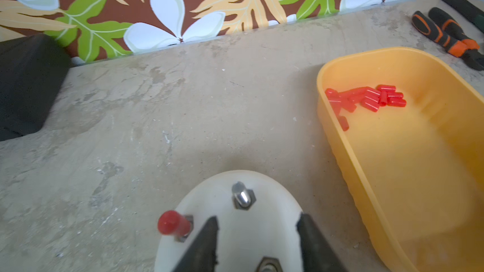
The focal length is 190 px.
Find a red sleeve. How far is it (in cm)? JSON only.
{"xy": [172, 224], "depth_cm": 9.9}
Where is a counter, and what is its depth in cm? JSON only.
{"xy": [193, 111], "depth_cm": 31.0}
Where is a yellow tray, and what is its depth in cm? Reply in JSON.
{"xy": [428, 185], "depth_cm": 22.0}
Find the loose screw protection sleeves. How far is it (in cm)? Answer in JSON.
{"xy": [369, 97], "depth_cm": 28.3}
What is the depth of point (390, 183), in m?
0.23
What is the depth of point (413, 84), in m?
0.27
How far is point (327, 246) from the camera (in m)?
0.07
